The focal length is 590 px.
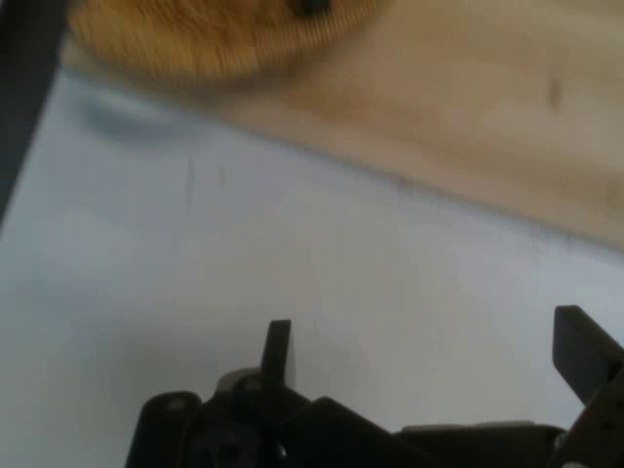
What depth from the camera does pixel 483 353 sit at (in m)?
0.38

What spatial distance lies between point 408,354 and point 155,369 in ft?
0.55

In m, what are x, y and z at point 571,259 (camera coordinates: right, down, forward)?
(0.164, 0.017, 0.377)

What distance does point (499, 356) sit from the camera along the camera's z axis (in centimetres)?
37.6

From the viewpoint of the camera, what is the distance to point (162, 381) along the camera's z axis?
396 mm

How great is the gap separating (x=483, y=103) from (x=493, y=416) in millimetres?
201

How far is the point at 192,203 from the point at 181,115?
62 millimetres

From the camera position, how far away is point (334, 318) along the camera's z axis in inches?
15.30

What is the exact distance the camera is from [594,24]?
0.39 meters

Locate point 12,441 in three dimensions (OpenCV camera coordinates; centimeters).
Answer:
(-20.3, 14.1, 40.2)

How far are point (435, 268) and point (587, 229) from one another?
97 mm

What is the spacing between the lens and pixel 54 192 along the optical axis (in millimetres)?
414

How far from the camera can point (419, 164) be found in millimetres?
389

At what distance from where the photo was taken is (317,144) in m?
0.40

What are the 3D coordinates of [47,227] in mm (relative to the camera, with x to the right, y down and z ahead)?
(-184, -4, 412)

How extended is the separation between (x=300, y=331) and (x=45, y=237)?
189mm

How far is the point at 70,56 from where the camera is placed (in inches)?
16.46

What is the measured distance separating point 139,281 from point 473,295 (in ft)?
0.73
